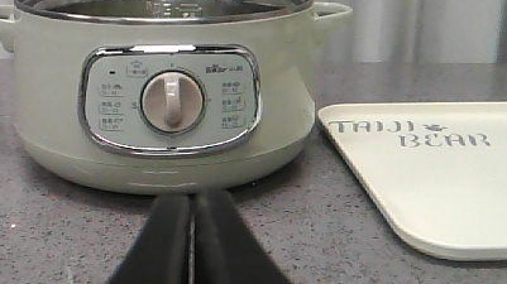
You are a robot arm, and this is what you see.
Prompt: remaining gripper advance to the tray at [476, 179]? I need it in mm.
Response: About 306 millimetres.

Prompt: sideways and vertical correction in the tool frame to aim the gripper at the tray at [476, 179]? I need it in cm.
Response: The alignment correction needed for the tray at [476, 179] in the gripper's frame is 22.0 centimetres to the right and 17.4 centimetres down.

